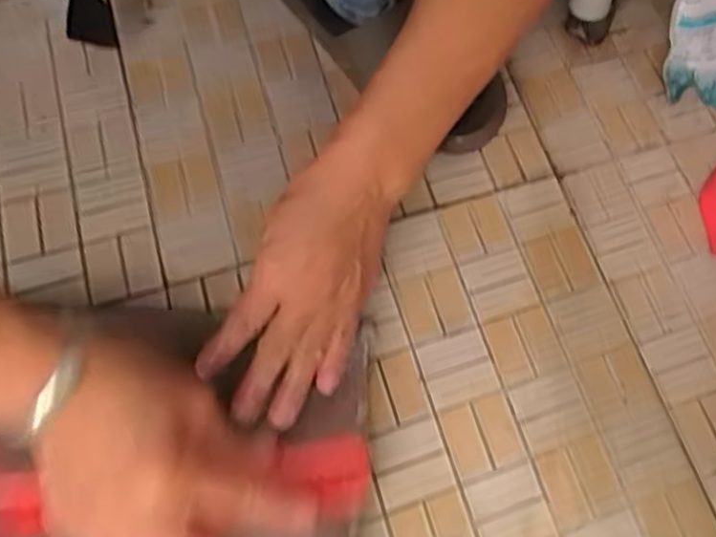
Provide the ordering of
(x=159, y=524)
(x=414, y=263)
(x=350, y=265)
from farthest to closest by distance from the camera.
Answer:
(x=414, y=263) > (x=350, y=265) > (x=159, y=524)

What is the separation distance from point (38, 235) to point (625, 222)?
41.5 centimetres

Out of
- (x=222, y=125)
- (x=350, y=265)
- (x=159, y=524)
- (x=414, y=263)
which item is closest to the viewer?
(x=159, y=524)

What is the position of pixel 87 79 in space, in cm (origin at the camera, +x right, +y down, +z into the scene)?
(-19.5, -14.2, 57.5)

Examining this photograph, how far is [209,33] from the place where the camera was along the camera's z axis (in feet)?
1.927

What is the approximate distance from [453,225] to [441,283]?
4.6cm

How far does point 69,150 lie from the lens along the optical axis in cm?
55.6

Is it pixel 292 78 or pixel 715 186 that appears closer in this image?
pixel 715 186

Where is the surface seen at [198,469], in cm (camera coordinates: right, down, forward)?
(-7.7, 10.3, 37.9)

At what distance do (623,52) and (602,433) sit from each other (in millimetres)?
315

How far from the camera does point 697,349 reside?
0.447 metres

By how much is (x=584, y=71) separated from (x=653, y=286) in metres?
0.192

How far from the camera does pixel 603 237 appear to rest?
19.32 inches

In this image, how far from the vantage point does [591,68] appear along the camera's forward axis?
0.542 meters

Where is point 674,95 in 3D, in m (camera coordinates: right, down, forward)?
(0.258, -0.142, 0.523)

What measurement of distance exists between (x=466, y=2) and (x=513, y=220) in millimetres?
176

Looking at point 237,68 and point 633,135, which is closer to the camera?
point 633,135

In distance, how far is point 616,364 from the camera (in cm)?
45.2

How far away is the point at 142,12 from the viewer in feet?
1.958

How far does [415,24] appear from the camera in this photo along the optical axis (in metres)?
0.401

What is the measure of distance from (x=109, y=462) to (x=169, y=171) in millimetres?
239

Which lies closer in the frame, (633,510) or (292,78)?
(633,510)

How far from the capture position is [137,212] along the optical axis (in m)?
0.535
